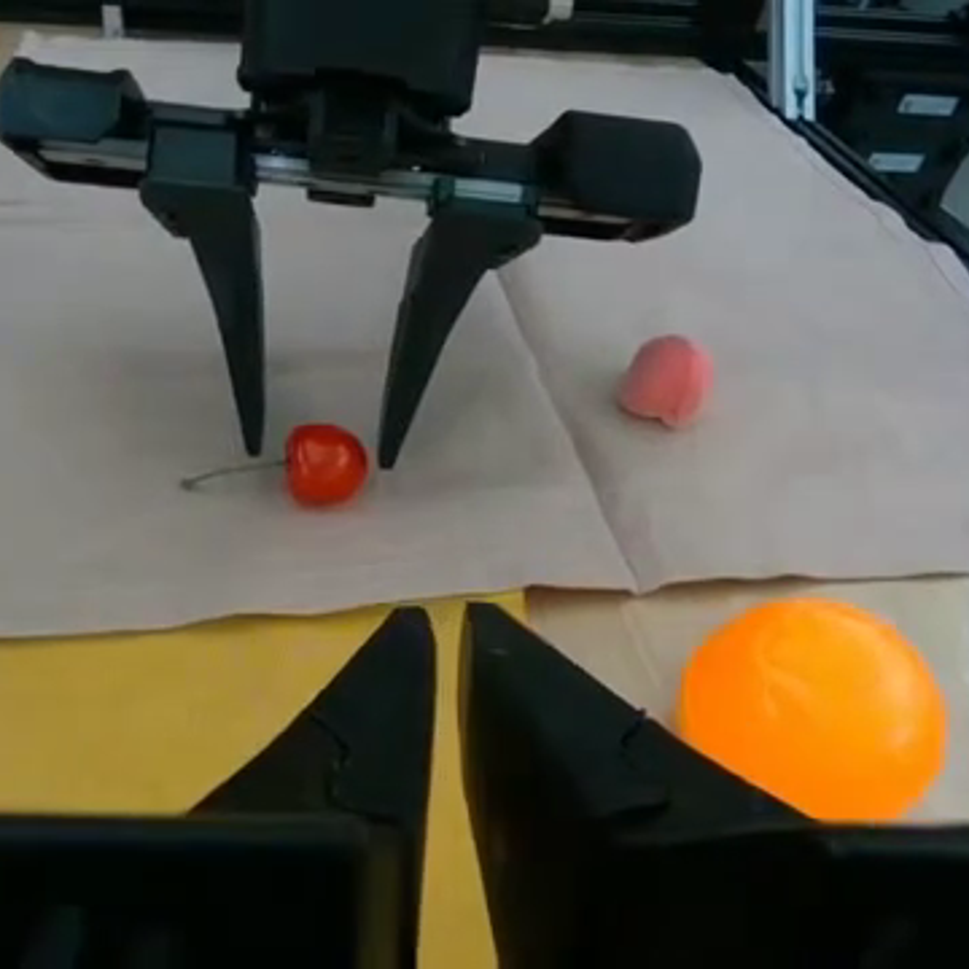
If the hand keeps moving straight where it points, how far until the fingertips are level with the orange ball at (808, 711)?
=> 2.2 inches.
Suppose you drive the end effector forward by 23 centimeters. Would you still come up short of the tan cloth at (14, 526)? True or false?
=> False.
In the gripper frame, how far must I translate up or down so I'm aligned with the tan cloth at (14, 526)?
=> 1.5 inches down.
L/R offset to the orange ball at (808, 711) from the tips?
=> 3.2 inches to the right.
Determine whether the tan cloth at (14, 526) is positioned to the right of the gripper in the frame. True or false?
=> False.
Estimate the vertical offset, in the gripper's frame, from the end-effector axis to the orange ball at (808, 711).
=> 1.9 inches down.
